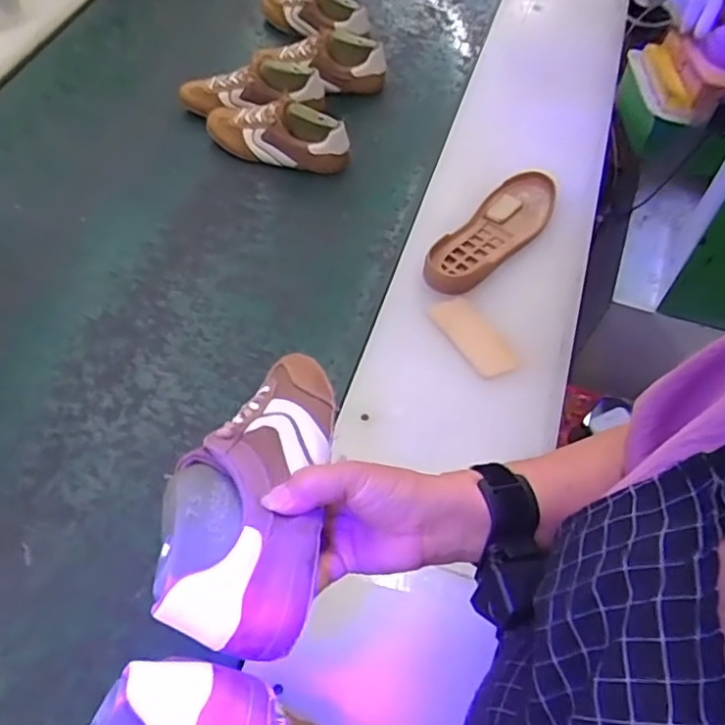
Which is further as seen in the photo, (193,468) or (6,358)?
(6,358)

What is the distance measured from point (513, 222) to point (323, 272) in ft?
0.946

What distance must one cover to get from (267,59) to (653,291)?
2.560 feet

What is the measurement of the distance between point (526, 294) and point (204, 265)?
0.477 metres

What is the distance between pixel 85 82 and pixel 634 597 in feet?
4.515

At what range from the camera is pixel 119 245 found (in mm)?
950

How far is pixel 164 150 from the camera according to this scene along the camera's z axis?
110.3 centimetres

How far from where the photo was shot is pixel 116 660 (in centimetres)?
61.8

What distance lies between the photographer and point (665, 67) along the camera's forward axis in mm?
976

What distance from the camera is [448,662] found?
23.00 inches

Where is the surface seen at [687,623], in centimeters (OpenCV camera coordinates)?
(12.9, 10.4, 23.9)

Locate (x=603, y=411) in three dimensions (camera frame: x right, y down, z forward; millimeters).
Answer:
(388, 80, 973)

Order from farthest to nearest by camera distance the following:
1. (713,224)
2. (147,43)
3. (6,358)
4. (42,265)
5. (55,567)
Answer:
(147,43) > (42,265) > (6,358) > (713,224) > (55,567)

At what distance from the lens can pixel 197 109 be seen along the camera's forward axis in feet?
3.627

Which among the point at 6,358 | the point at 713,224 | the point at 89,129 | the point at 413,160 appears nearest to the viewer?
the point at 713,224

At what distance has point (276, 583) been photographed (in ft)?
1.100

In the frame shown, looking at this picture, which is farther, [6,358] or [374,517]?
[6,358]

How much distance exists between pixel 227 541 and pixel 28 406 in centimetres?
56.6

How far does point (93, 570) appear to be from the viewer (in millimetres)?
651

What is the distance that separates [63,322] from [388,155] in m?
0.579

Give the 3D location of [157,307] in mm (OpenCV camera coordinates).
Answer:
(-300, -81, 881)

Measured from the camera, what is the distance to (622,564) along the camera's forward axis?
10.55 inches

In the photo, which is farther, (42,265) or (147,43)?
(147,43)
